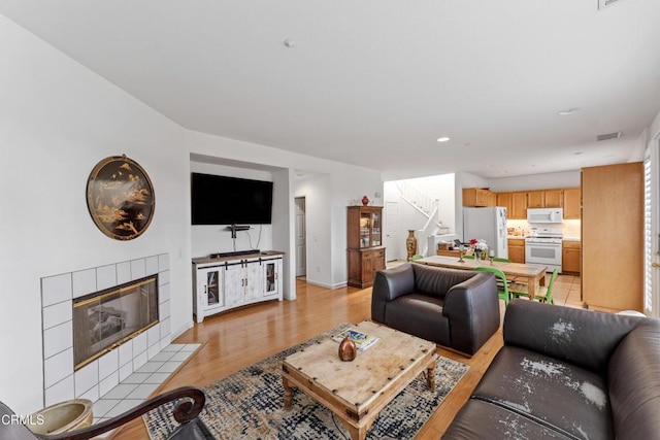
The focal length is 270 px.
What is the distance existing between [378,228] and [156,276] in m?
4.33

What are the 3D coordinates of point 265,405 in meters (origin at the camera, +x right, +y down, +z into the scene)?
(-0.48, 1.38, 2.02)

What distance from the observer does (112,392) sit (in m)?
2.21

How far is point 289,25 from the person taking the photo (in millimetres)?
1571

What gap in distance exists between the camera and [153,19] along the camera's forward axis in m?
1.51

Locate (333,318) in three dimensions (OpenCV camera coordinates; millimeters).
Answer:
(50, 1361, 3742)

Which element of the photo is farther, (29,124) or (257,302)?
(257,302)

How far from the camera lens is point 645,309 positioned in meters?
3.51

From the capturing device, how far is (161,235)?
2.93 meters

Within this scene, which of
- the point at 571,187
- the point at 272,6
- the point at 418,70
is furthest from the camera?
the point at 571,187

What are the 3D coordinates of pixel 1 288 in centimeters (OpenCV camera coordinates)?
(-182, 38, 151)

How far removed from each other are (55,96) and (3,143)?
0.50 m

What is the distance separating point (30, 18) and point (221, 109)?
138 centimetres

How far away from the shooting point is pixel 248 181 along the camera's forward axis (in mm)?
4402

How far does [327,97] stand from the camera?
2.50 m

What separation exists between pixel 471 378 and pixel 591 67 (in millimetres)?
2633

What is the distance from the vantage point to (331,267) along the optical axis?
17.6ft

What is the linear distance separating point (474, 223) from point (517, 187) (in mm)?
2165

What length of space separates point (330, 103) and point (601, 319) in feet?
8.69

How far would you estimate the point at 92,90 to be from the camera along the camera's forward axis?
6.90 feet

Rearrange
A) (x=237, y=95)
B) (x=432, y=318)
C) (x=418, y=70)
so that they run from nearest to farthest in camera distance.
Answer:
(x=418, y=70)
(x=237, y=95)
(x=432, y=318)

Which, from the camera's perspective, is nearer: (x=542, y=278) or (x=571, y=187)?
(x=542, y=278)
